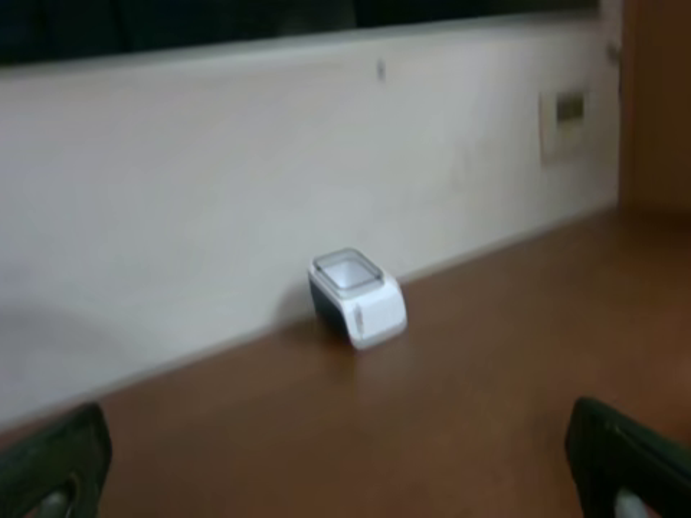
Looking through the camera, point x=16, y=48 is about 19.7 inches away.
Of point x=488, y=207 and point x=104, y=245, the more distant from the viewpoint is point x=488, y=207.
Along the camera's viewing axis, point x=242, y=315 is 26.2 inches out.
